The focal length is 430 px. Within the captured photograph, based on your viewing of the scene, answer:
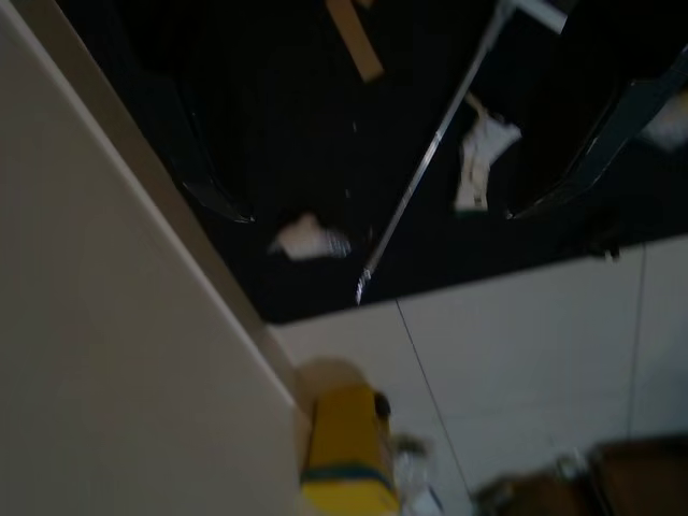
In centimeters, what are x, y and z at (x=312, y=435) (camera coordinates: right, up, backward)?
(-7.4, -40.3, -98.4)

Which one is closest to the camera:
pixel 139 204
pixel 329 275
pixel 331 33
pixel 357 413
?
pixel 331 33

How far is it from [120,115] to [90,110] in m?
0.04

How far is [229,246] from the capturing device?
2.615 feet

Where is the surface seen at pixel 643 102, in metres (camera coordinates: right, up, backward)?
(0.048, 0.026, -0.068)

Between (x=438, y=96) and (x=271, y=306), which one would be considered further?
(x=271, y=306)

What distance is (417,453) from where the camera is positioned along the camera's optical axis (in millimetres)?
1149

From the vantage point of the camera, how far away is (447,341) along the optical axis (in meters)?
0.92

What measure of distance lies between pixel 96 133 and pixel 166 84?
2.286 ft

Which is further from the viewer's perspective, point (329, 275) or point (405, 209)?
point (329, 275)

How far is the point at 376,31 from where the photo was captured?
55.2 centimetres

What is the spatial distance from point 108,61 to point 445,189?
555mm

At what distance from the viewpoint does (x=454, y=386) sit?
1007 millimetres

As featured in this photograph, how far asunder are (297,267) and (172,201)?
24.8 cm

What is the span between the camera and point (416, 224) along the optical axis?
72.6 cm

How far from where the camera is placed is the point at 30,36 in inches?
22.81

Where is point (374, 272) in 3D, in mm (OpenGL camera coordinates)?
(57, -19, -800)

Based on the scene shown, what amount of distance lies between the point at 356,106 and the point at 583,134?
0.57 metres

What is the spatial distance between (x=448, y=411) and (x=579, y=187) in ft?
3.53

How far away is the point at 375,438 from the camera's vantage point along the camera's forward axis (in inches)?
36.63

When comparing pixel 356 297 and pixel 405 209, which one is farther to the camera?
pixel 356 297

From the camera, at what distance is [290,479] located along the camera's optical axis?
877 millimetres

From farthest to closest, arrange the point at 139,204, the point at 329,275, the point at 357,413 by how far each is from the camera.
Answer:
the point at 357,413, the point at 329,275, the point at 139,204
